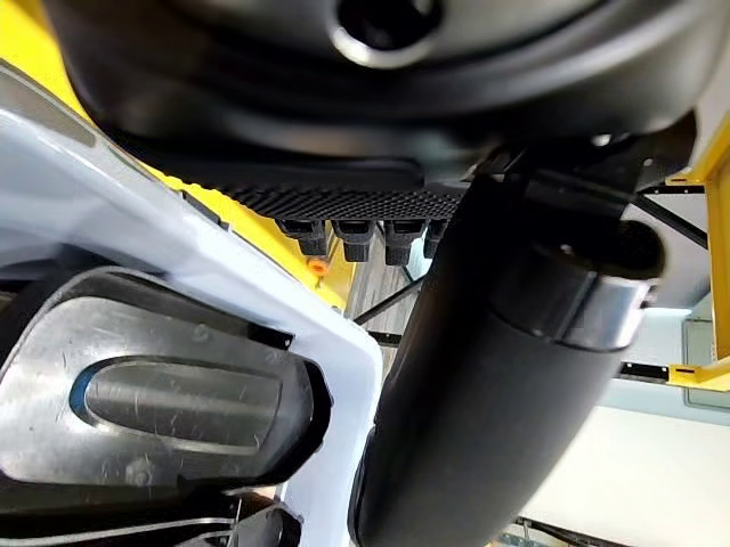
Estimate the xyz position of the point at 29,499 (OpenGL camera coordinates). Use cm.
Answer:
(-21.2, -12.8, -20.1)

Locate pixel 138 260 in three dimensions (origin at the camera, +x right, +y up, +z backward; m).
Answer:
(-0.157, 0.017, -0.224)

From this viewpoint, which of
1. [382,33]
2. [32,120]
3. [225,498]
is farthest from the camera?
[225,498]

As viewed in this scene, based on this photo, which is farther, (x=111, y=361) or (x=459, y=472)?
(x=111, y=361)

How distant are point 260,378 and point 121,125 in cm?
33.4

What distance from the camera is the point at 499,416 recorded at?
0.232 ft

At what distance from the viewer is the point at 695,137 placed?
0.049m

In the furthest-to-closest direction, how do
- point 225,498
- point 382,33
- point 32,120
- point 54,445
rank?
1. point 225,498
2. point 54,445
3. point 32,120
4. point 382,33

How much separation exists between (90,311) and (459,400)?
0.844 ft

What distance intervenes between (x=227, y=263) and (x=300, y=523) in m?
0.339

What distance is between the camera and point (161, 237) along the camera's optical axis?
0.198 m

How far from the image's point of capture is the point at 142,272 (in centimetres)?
23.5

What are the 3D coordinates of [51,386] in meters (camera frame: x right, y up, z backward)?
(-0.205, -0.062, -0.213)

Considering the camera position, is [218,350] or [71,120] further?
[218,350]

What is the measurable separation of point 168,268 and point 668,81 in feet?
0.860

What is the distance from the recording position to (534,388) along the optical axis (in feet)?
0.217

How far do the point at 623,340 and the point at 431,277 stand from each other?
37 millimetres

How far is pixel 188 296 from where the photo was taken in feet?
0.897

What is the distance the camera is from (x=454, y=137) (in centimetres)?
5.2

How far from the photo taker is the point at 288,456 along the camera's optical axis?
1.281 feet

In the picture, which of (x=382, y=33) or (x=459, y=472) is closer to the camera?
(x=382, y=33)

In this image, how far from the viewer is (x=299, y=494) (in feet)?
1.389

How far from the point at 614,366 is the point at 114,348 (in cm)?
28.9
